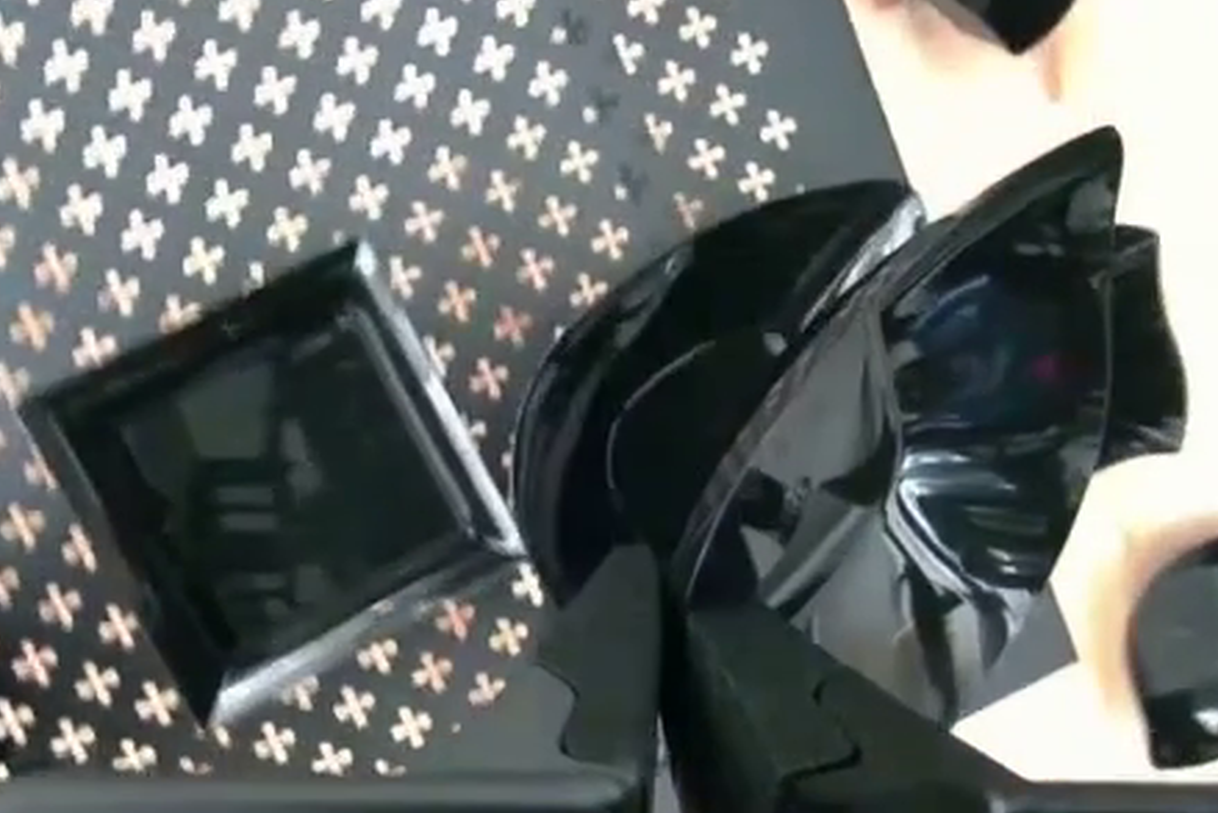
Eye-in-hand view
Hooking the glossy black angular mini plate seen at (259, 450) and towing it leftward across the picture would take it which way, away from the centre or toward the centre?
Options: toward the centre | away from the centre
away from the centre
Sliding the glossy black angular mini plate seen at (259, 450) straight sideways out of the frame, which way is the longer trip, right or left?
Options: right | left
right
